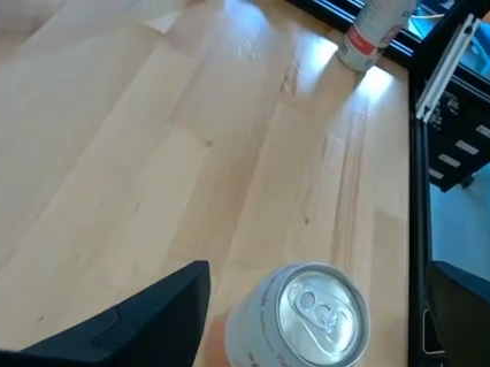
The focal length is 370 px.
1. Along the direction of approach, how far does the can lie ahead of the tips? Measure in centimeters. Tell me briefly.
To be level with the can, the gripper must still advance 5.1 cm.
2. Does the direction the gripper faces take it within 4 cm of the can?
no
